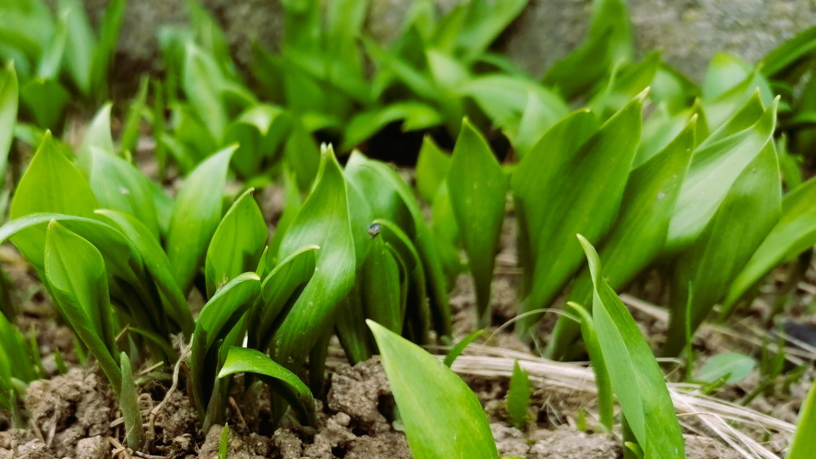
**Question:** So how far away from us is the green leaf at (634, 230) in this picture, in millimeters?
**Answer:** I'd estimate 324 millimeters.

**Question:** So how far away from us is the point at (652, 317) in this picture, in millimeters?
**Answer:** I'd estimate 425 millimeters.

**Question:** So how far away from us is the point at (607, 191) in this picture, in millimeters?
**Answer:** I'd estimate 321 millimeters.

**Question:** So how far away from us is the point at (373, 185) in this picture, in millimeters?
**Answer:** I'd estimate 335 millimeters.

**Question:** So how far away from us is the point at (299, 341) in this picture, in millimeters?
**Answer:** I'd estimate 297 millimeters.

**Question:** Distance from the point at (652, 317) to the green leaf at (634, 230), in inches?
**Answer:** approx 4.8 inches

